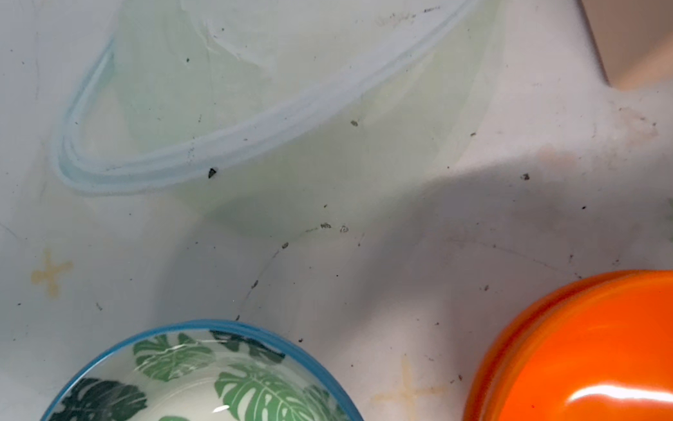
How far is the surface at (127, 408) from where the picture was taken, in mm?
~156 millimeters

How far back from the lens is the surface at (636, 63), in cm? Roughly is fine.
~17 centimeters

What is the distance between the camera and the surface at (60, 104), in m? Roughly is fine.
~0.23 meters

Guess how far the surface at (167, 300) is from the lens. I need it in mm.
~206 millimeters

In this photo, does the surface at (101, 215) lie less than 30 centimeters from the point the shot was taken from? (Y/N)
Y

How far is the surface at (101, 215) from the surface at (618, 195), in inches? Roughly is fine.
~10 inches

